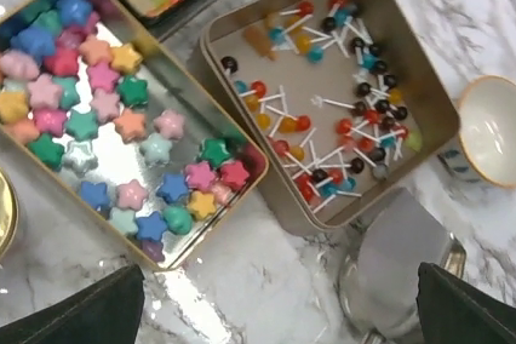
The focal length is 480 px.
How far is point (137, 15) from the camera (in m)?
0.33
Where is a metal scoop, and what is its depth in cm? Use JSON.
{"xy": [390, 271], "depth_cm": 45.1}
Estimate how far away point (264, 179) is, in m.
0.39
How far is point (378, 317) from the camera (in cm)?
44.0
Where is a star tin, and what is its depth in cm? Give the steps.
Pixel: (101, 114)
Edges: (6, 15), (213, 229)
Span in the image = sqrt((213 - 6)^2 + (229 - 15)^2) = 298 px
Real span ≈ 20.1 cm
Distance = focal length * real span / span in the image = 480 * 20.1 / 298 = 32.4 cm
